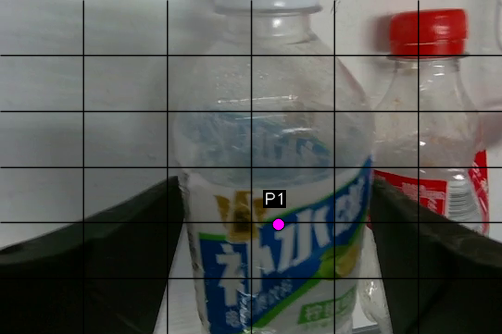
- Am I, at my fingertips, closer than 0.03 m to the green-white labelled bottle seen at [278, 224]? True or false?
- False
